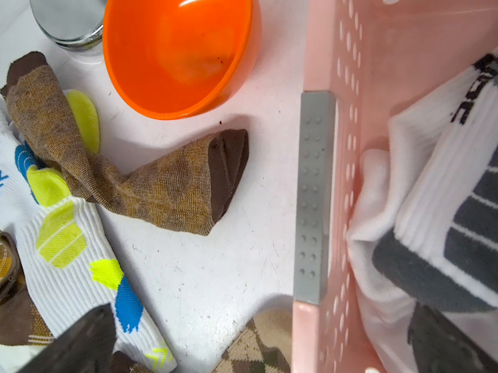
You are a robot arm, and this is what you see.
- Fingertips: closer than 6.7 cm to the pink basket at pixel column 328, row 21? Return JSON.
- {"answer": false}
